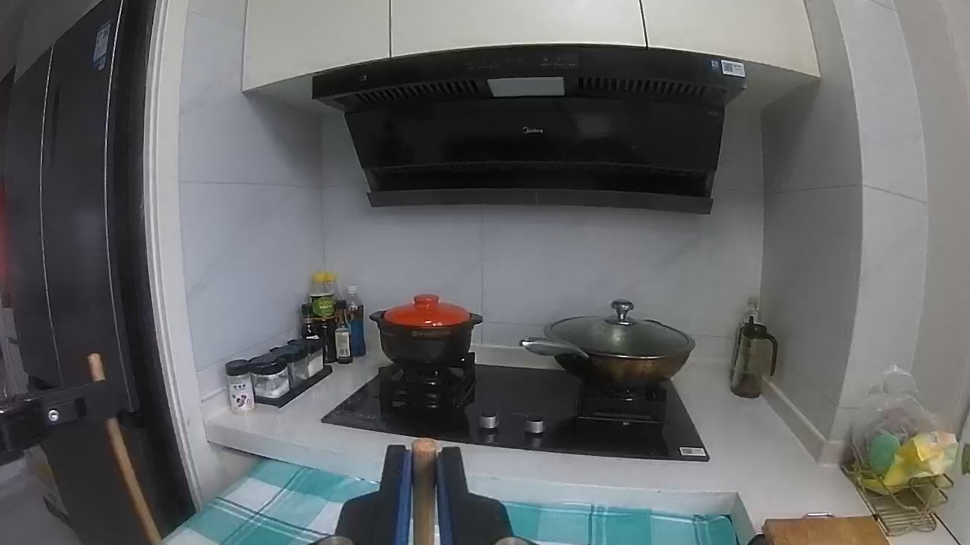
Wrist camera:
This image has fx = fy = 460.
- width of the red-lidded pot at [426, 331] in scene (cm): 20.0
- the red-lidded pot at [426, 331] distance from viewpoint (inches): 36.2
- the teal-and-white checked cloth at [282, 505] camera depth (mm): 695
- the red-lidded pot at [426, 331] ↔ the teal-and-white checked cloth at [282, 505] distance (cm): 43.8
